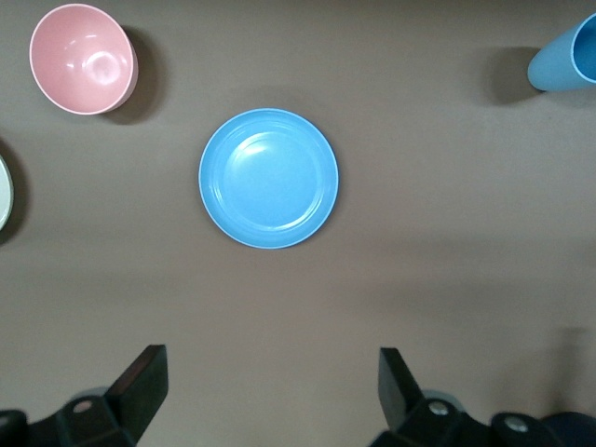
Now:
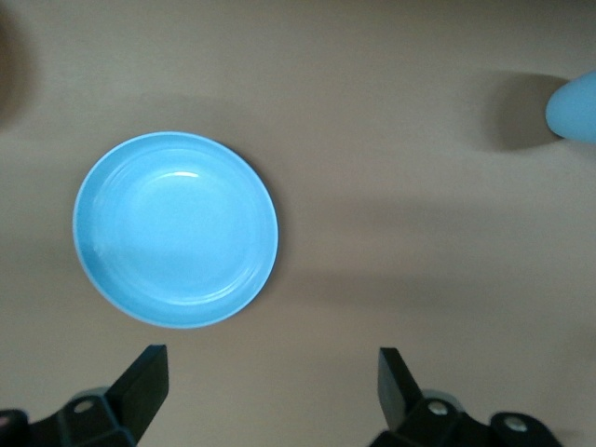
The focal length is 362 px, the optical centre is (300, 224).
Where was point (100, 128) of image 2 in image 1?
[211, 113]
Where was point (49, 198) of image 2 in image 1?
[178, 164]
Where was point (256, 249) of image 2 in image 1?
[322, 189]
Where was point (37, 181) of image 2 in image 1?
[170, 152]
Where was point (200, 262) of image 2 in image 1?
[282, 201]
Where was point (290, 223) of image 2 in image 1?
[344, 170]
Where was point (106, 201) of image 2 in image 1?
[218, 161]
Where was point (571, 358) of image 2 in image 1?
[571, 265]
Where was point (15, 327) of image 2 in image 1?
[155, 258]
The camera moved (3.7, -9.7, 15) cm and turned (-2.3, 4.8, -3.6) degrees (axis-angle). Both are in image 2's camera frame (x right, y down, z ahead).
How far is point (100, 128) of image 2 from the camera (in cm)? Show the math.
Same point in image 1: (211, 113)
Lens distortion: small
Corrected for the turn = (211, 113) rotated by (2.3, -4.8, 3.6) degrees = (185, 87)
Parallax in x = 185 - 100 = 85 px
Pixels from centre = 185 - 300 = -115 px
Depth = (focal length * move right - pixels from centre * move ahead) / parallax = (362 * 3.7 - (-115) * 15) / 85 = (1339.4 - (-1725)) / 85 = 3064.4 / 85 = 36.1 cm
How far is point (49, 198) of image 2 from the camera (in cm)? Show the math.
Same point in image 1: (178, 164)
Lens distortion: small
Corrected for the turn = (178, 164) rotated by (2.3, -4.8, 3.6) degrees = (147, 138)
Parallax in x = 147 - 49 = 98 px
Pixels from centre = 147 - 300 = -153 px
Depth = (focal length * move right - pixels from centre * move ahead) / parallax = (362 * 3.7 - (-153) * 15) / 98 = (1339.4 - (-2295)) / 98 = 3634.4 / 98 = 37.1 cm
